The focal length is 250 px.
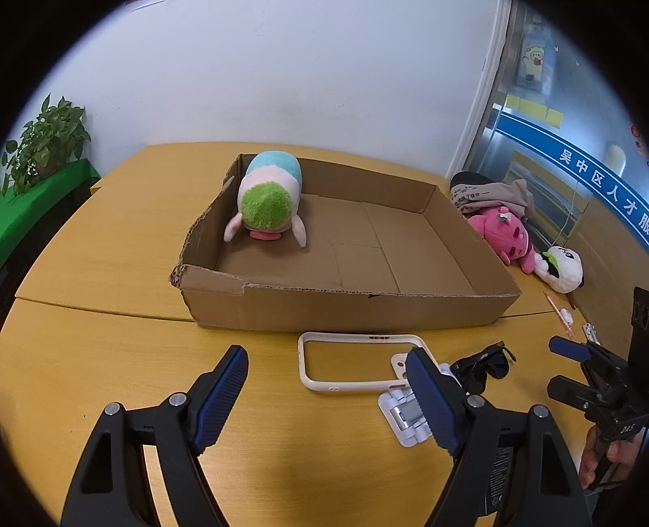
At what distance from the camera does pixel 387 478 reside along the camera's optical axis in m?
0.168

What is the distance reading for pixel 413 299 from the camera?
0.231 metres

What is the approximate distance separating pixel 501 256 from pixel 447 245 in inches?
7.37

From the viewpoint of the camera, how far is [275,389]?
0.216 metres

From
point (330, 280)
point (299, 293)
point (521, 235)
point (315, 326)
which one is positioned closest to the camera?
point (299, 293)

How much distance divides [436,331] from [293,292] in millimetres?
215

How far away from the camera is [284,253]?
0.346 m

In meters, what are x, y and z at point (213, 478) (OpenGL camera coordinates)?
(-0.093, -0.163, -0.141)

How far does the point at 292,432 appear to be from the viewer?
190 millimetres

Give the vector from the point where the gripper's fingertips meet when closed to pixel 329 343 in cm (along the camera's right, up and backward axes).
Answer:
(0.4, -3.4, -13.5)

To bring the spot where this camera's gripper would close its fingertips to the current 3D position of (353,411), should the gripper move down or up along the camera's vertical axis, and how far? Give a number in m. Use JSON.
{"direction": "down", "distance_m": 0.090}

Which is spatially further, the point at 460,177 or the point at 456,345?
the point at 460,177

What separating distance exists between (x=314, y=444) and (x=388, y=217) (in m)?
0.440

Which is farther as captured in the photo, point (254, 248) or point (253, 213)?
point (254, 248)

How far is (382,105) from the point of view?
0.742 m

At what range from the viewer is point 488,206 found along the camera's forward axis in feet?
1.923

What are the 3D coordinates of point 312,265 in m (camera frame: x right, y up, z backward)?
(-0.018, 0.021, -0.341)

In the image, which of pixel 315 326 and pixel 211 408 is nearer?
pixel 211 408

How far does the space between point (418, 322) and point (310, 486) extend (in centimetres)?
21.2

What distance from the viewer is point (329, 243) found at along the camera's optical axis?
0.387 metres

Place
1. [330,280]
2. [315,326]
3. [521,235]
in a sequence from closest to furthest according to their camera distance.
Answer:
[315,326], [330,280], [521,235]

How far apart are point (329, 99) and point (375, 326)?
0.822m

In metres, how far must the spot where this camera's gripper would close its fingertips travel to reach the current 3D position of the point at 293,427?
0.118

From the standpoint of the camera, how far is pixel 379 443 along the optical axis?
0.194m

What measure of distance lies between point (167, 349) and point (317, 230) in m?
0.289

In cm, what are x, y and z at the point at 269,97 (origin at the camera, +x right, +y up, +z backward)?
(-19.4, 63.4, -67.4)

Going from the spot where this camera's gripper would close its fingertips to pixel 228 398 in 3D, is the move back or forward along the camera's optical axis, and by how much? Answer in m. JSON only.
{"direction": "back", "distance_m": 0.042}
